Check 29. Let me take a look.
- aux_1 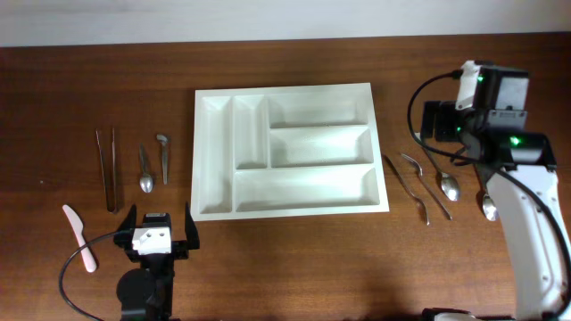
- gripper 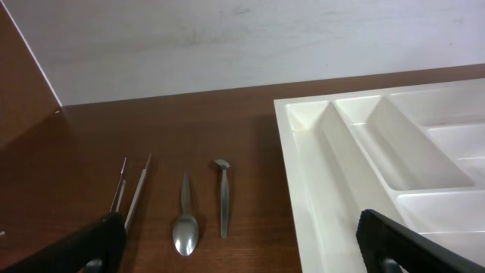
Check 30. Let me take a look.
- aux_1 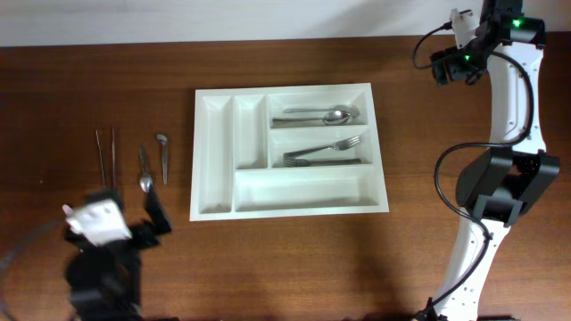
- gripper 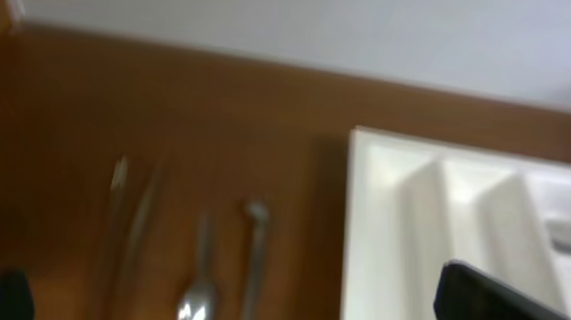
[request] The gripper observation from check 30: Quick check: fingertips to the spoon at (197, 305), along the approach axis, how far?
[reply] The spoon at (197, 305) is 19.9cm ahead.
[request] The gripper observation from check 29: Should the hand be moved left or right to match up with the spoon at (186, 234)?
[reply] Left, that's it.
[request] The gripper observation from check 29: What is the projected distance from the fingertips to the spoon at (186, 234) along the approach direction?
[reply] Something like 11.7cm.
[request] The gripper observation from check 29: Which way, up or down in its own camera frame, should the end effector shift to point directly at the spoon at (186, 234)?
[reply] In the picture, down.
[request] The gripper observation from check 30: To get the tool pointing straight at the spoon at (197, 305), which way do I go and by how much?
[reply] Needs 3.5cm left and 22.3cm down to point at the spoon at (197, 305).
